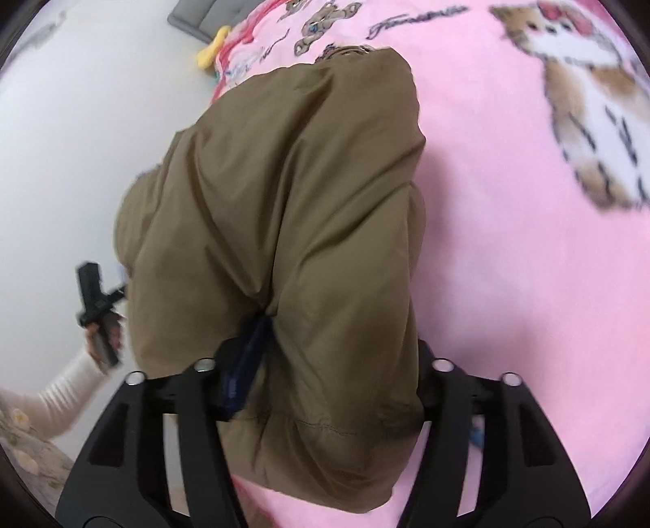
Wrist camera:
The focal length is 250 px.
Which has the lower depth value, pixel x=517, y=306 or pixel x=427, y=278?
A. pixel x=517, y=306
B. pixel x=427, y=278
A
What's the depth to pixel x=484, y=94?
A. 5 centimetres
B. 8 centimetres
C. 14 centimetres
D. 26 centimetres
C
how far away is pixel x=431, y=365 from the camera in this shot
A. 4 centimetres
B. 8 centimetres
B
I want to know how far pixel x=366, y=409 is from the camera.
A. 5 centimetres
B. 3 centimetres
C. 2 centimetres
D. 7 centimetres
D
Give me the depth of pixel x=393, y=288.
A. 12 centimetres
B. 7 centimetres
B
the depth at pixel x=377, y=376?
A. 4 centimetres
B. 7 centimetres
B
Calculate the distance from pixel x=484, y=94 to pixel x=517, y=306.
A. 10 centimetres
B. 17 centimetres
B
